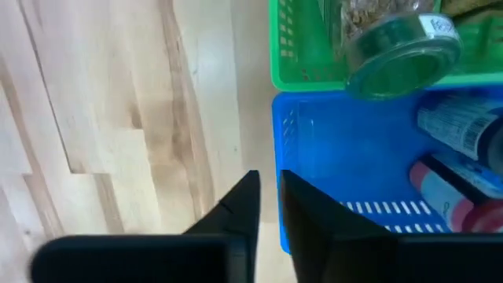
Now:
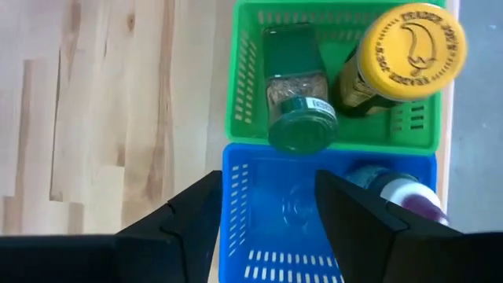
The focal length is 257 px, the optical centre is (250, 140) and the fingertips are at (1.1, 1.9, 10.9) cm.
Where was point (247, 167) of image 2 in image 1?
[292, 115]
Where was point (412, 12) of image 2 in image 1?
out of view
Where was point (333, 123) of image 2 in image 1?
[456, 52]
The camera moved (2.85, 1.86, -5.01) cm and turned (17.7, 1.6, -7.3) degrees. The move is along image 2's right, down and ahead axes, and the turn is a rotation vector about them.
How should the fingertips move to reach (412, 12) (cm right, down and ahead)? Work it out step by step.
Same point in image 1: out of view, so can't triangulate
Estimated depth ≈ 12.9 cm
Right of the camera ≈ 8.3 cm
Down from the camera ≈ -6.5 cm
Offset = (right, down, depth) − fingertips = (8.3, -6.5, 12.9) − (1.1, 1.9, 10.9) = (7.2, -8.4, 2.0) cm
If I closed now, would that point be between the fingertips? no
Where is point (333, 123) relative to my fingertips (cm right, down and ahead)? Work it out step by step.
Same point in image 1: (456, 52)
Lens distortion: small
Without the rotation = (456, 52) rotated by (-17.7, -1.6, 7.3) degrees = (441, 160)
Shift in x = 441 − 333 = 108 px
Pixels from centre = 441 − 250 = 191 px
Depth = (focal length × move right − pixels from centre × move ahead) / shift = (257 × 2.85 − 191 × (-5.01)) / 108 = (732.45 − (-956.91)) / 108 = 1689.36 / 108 = 15.6 cm
Right of the camera = (x − centre x) × depth / focal length = (333 − 250) × 15.6 / 257 = 5.0 cm
Down from the camera = (y − centre y) × depth / focal length = (123 − 140) × 15.6 / 257 = -1.0 cm
Offset = (right, down, depth) − fingertips = (5.0, -1.0, 15.6) − (1.1, 1.9, 10.9) = (3.9, -2.9, 4.7) cm
If I closed now, would that point be between the fingertips? no
